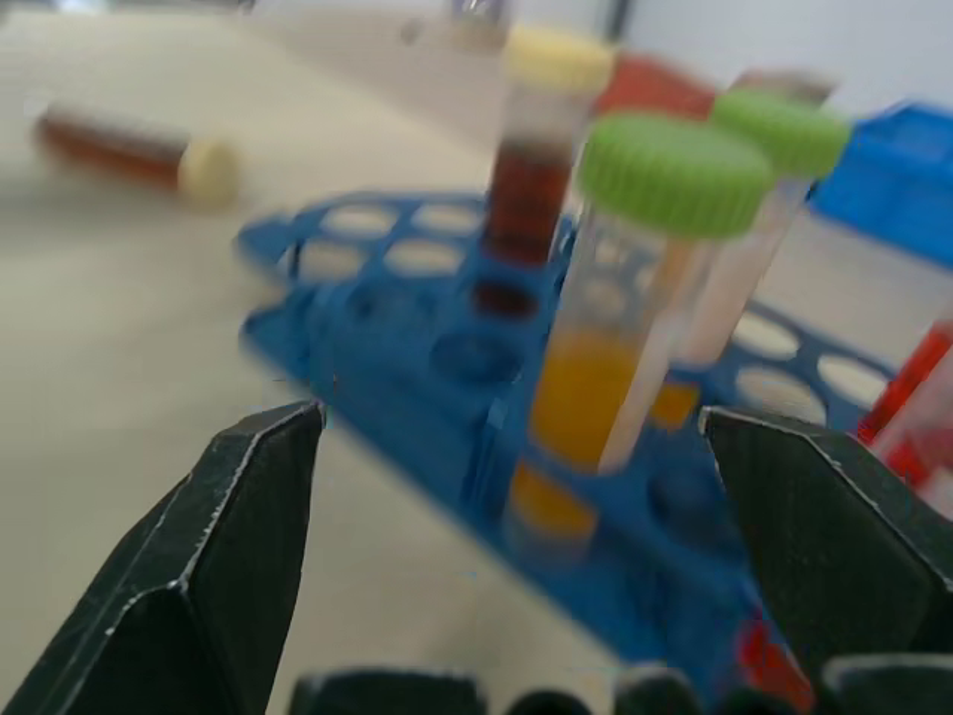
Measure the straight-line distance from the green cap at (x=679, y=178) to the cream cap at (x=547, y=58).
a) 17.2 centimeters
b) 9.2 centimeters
b
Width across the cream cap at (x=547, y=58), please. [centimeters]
1.6 centimeters
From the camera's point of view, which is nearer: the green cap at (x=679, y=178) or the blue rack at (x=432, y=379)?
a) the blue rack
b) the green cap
b
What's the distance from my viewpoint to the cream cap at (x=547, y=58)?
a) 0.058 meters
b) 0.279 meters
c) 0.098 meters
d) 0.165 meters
d
